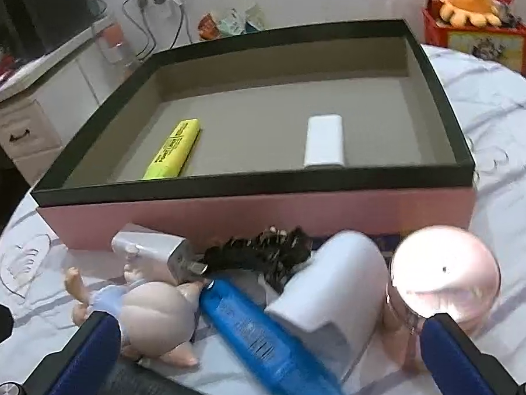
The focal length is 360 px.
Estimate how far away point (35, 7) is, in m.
0.847
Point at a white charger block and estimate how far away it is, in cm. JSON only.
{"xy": [325, 150], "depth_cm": 20.2}
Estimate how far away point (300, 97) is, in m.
0.332
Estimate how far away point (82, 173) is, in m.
0.274
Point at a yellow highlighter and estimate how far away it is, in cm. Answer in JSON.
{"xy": [169, 160], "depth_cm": 27.5}
